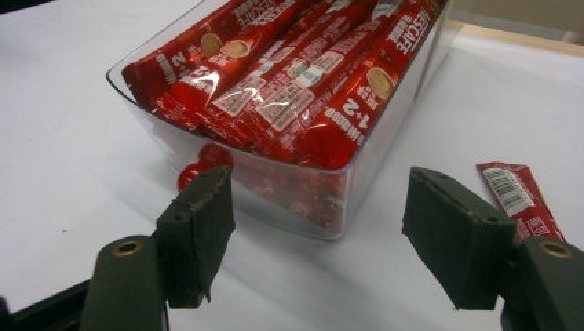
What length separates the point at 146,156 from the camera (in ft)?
0.613

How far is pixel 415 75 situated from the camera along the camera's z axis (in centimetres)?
16.3

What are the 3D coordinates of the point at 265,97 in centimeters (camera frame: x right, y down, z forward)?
(-1.2, -3.1, 13.7)

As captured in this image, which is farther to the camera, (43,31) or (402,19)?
(43,31)

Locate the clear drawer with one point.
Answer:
[331,200]

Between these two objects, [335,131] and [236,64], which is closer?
[335,131]

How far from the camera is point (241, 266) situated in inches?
5.42

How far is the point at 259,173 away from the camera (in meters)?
0.113

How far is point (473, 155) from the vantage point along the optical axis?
0.189 meters

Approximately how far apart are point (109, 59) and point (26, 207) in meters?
0.168

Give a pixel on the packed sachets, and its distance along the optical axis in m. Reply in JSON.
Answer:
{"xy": [289, 76], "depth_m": 0.144}

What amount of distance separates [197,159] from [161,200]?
4.8 cm

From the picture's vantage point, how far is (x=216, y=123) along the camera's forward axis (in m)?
0.131

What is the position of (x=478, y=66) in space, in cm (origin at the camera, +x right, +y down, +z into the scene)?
(16.9, -8.9, 26.8)

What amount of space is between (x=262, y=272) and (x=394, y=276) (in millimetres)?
60

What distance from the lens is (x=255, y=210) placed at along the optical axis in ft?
0.477

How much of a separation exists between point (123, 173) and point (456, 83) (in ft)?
0.847

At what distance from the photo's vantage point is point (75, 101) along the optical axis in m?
0.229

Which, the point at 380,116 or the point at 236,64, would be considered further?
the point at 236,64
